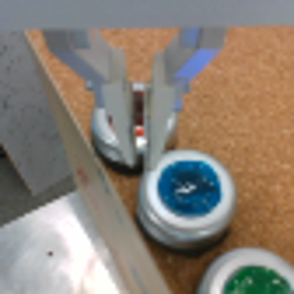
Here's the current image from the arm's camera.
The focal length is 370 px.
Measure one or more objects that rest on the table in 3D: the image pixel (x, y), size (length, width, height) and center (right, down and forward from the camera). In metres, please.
1. silver jar: [187, 201]; [0.063, 0.062, 0.047]; [0.027, 0.041, 0.261] m

